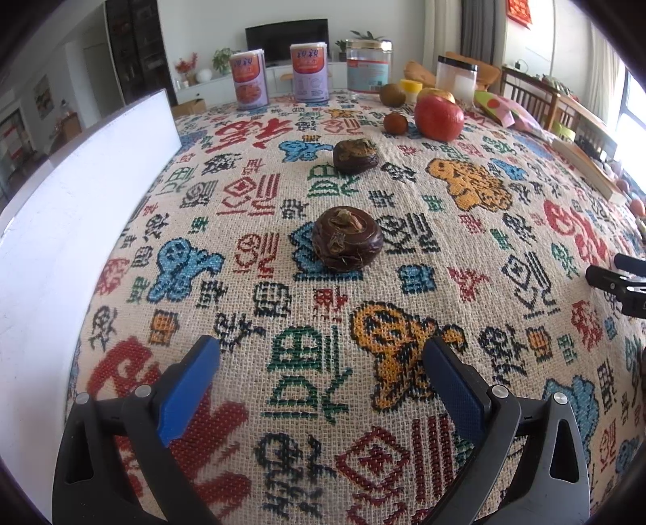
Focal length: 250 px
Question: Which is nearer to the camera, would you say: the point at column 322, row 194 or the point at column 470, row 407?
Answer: the point at column 470, row 407

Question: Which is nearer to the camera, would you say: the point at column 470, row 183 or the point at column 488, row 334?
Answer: the point at column 488, row 334

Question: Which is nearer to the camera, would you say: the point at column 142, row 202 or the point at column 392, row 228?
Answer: the point at column 392, row 228

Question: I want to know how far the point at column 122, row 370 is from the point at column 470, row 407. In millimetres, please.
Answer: around 172 millimeters

